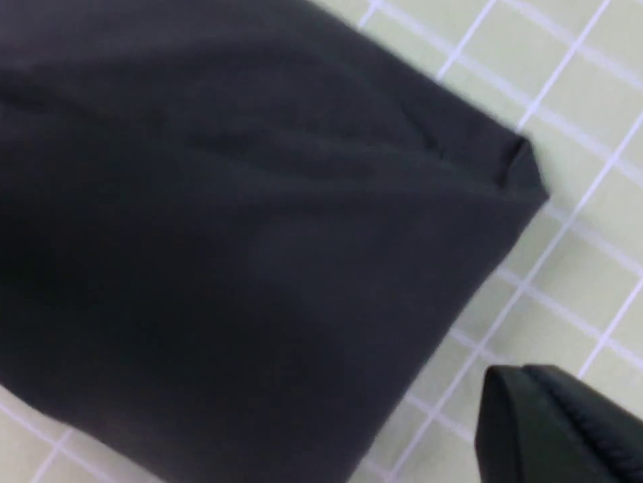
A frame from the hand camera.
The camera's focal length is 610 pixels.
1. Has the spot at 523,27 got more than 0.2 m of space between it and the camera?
Yes.
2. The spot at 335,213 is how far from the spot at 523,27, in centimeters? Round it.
~14 cm.
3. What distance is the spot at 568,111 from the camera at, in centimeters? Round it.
~32 cm.
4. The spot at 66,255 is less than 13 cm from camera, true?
No.
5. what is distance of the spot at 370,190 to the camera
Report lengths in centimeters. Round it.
~30 cm.
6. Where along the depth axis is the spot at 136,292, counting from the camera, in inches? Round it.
~12 in.
